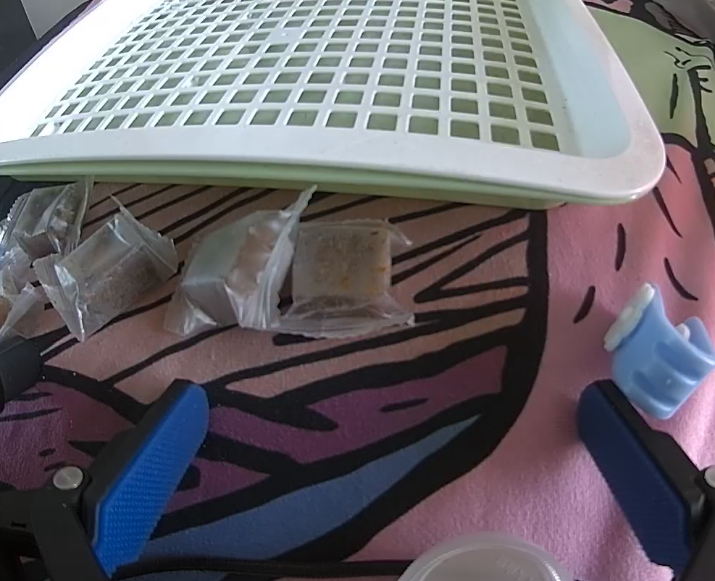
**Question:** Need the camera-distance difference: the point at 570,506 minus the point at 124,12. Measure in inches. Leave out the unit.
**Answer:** -5.8

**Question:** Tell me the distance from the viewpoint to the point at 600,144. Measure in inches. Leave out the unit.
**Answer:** 5.2

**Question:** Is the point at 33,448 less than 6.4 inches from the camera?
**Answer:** yes

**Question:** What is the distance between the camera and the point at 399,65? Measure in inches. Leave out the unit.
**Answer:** 7.2

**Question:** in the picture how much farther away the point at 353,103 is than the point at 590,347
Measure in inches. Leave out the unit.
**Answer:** 1.9

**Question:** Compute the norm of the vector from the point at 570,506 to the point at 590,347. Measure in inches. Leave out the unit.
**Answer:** 1.9

